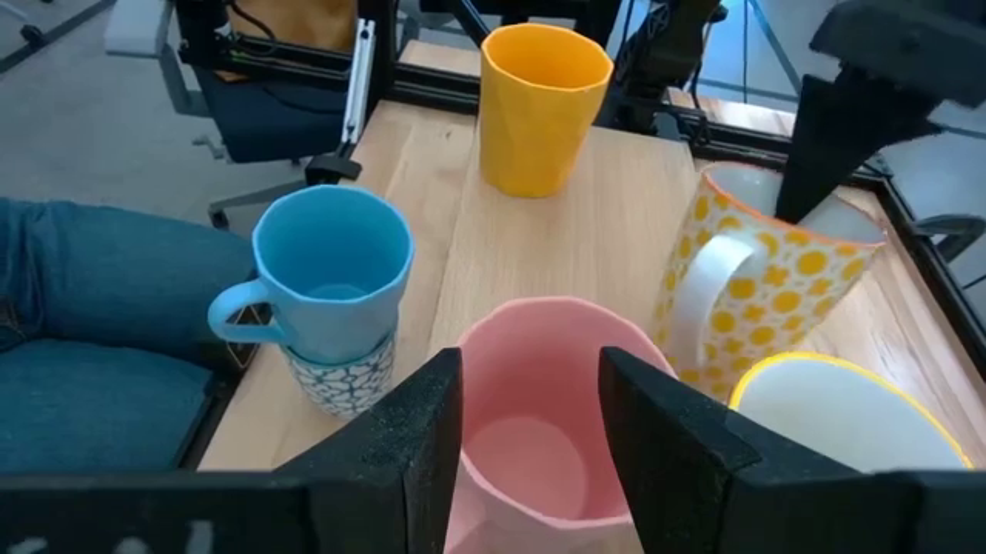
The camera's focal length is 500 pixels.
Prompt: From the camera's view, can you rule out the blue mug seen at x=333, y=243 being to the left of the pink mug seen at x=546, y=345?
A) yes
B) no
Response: B) no

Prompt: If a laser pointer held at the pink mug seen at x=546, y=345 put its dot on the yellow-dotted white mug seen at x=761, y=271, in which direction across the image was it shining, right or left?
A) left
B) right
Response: B) right

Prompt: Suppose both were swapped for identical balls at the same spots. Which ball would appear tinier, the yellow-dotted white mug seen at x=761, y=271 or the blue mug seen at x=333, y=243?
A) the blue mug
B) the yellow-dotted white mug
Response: A) the blue mug

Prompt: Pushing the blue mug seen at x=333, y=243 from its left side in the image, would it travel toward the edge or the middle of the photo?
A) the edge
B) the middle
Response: B) the middle

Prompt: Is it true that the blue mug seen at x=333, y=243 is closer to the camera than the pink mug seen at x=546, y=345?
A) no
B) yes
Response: A) no

